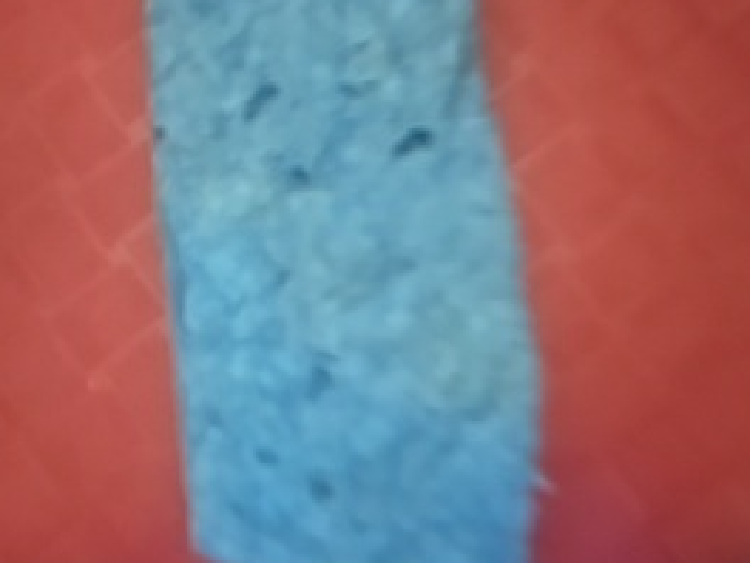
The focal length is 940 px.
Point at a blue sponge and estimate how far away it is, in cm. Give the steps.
Pixel: (356, 356)
Opposite edges: (157, 190), (502, 155)
Span in the image = sqrt((502 - 157)**2 + (190 - 155)**2) = 347 px
True span ~ 2.4 cm
Distance = focal length * true span / span in the image = 940 * 2.4 / 347 = 6.5 cm
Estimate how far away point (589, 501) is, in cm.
8.3
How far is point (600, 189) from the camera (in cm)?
8.4
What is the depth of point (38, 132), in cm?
8.4
